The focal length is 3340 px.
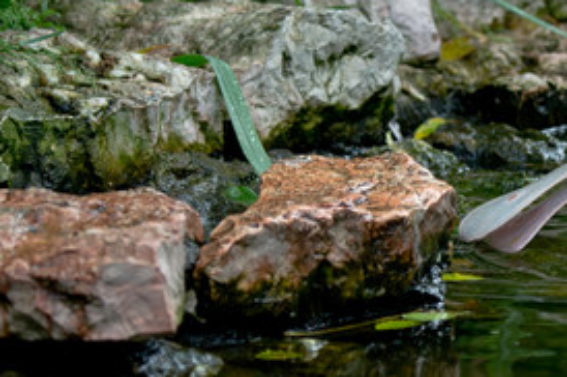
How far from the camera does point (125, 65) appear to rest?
31.4ft

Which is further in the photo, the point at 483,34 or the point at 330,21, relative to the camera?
the point at 483,34

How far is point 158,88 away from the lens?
9374 millimetres

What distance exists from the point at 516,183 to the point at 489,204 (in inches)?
50.4

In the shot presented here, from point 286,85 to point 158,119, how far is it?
3.54 ft

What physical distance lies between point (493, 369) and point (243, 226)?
74 centimetres

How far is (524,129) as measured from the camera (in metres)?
12.0

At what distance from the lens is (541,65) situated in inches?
493

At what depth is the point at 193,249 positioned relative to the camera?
26.0 feet

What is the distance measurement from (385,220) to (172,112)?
1.51 m

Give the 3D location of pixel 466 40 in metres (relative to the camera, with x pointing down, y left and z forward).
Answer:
(-0.57, -0.71, 12.84)

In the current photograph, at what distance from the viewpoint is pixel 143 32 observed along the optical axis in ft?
34.8

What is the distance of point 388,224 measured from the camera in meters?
8.03

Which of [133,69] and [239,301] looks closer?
[239,301]

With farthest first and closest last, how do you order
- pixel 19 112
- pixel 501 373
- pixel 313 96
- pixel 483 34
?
pixel 483 34
pixel 313 96
pixel 19 112
pixel 501 373

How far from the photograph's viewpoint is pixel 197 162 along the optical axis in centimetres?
926

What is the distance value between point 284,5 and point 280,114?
0.93 m

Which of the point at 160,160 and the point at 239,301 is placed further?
the point at 160,160

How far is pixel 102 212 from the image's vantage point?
7.56 meters

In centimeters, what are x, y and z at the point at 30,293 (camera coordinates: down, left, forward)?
(22, 52, 693)

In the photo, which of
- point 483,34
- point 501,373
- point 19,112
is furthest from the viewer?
point 483,34

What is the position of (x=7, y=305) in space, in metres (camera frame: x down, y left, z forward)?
(0.24, 0.57, 6.96)

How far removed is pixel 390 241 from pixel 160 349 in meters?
0.80
